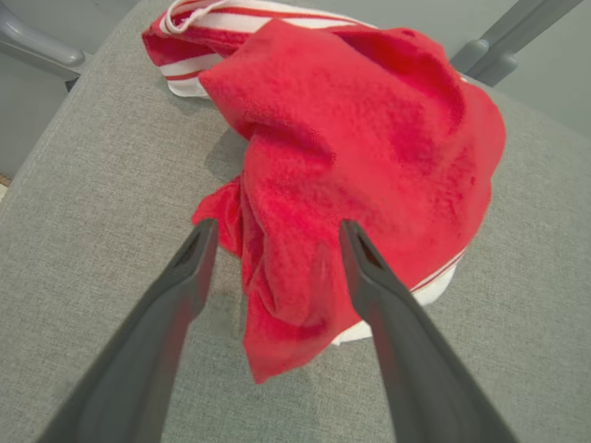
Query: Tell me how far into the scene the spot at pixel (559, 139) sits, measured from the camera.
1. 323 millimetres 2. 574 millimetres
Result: 1. 323 millimetres
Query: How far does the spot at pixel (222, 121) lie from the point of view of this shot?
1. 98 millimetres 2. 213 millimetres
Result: 2. 213 millimetres
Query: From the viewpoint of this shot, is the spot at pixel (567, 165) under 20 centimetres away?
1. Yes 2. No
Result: 2. No
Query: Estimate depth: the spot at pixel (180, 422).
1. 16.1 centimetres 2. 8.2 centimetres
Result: 1. 16.1 centimetres
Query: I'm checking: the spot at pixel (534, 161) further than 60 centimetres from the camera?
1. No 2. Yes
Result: 1. No
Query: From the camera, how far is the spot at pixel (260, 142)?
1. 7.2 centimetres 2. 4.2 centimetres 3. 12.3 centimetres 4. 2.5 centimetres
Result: 3. 12.3 centimetres
